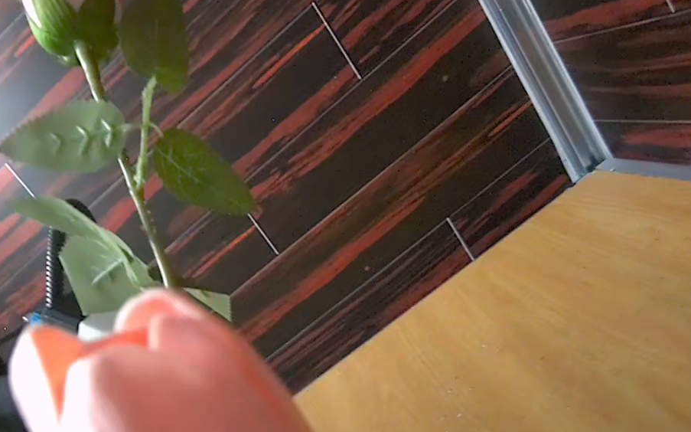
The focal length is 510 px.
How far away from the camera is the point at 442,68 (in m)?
0.77

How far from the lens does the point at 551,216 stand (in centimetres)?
71.3

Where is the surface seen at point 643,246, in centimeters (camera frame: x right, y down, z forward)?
(27.9, 3.3, 55.5)

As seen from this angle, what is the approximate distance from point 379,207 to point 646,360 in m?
0.42

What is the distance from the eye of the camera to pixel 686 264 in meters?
0.50

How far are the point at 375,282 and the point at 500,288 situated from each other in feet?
0.70

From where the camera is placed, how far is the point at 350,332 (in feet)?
2.66

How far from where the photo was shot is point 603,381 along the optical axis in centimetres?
43.3

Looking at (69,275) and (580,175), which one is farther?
(580,175)

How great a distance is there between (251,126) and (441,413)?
43.9cm

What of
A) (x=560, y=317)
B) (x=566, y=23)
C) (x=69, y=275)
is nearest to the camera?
(x=69, y=275)

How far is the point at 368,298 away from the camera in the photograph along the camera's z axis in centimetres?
80.7

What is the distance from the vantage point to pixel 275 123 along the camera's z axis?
0.74 meters

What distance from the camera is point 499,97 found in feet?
2.60

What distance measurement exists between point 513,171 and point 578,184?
10.0 cm

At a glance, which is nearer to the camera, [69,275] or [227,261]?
[69,275]

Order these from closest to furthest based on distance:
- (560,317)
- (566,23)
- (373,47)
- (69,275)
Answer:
(69,275) < (560,317) < (566,23) < (373,47)

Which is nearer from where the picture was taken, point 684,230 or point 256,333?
point 684,230

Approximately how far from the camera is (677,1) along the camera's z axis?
1.758 feet

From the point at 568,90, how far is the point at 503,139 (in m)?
0.10

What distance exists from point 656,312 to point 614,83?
0.30 m

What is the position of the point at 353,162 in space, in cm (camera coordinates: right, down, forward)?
(0.4, -6.6, 77.2)

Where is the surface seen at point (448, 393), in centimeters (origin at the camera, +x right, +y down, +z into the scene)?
(10.0, 16.9, 52.7)
